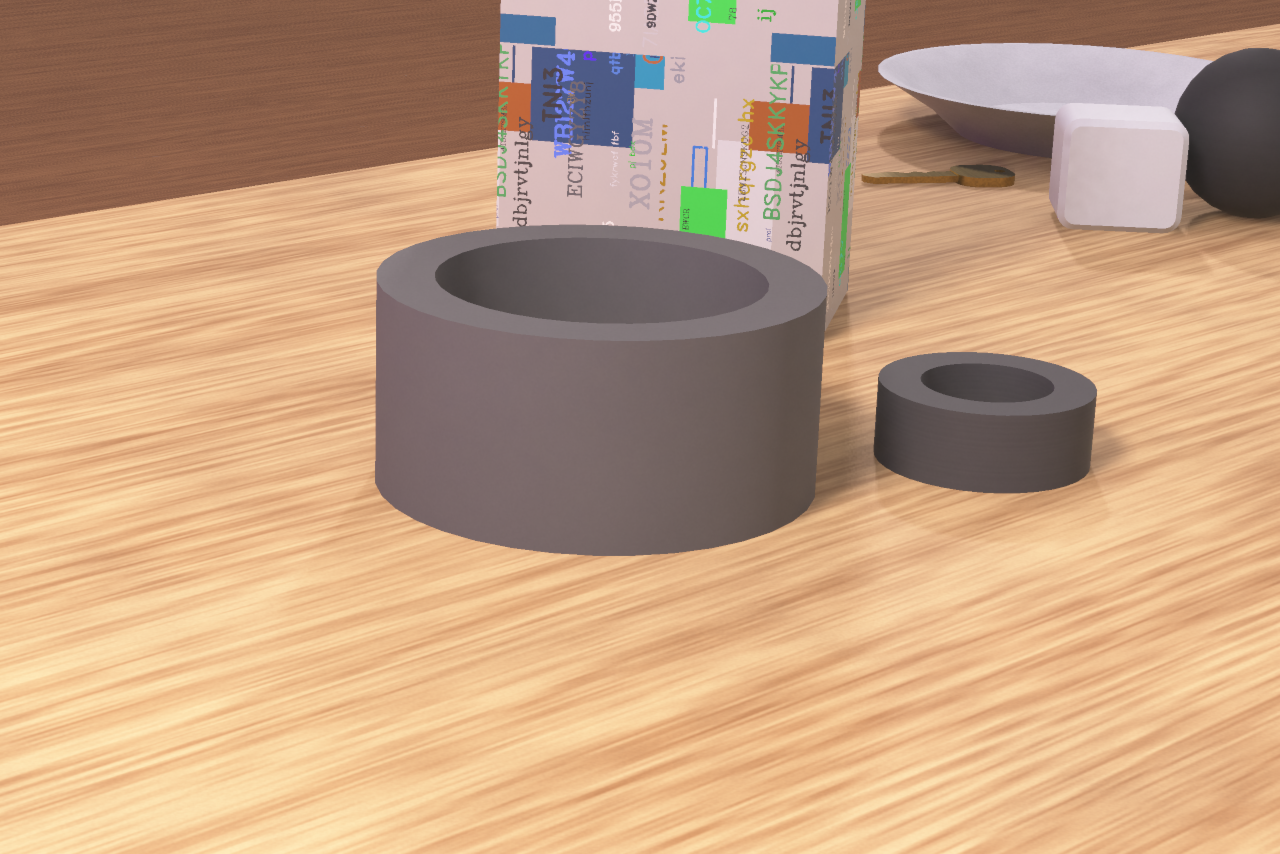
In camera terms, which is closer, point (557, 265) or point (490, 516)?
point (490, 516)

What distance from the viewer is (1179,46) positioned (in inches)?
48.51

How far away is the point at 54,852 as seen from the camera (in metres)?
0.435

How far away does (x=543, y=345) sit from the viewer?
1.840 feet

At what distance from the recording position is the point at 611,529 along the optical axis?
57.2 centimetres

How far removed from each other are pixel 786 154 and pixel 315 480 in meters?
0.178

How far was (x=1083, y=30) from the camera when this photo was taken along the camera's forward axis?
197.39 inches

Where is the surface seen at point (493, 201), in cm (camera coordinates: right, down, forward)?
(-4.9, -7.5, 88.6)

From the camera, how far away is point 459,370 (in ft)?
1.873

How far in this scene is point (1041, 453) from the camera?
0.622 m

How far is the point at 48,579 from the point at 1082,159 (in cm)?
43.1

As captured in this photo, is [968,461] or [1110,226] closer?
[968,461]

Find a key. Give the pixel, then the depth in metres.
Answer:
(955, 175), 0.936 metres

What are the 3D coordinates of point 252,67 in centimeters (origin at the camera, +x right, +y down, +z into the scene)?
(-63.0, -58.5, 435.1)

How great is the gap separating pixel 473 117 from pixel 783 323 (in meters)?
3.491

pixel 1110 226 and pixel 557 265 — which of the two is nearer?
pixel 557 265

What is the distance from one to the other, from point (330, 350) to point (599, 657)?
0.712ft

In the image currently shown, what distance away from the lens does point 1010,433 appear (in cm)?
61.8
